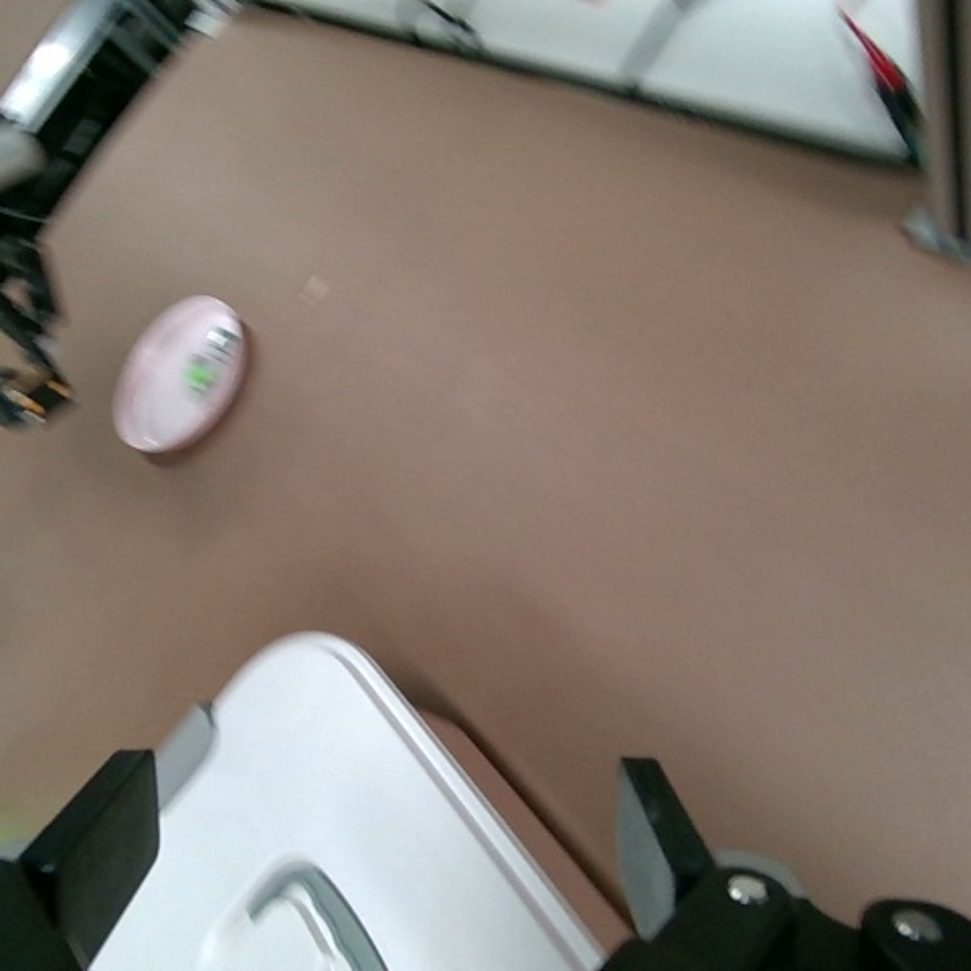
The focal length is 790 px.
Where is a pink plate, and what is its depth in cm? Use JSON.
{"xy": [183, 373], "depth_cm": 86.6}
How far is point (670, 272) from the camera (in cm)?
57.2
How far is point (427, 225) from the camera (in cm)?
74.3
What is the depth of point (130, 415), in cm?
87.5
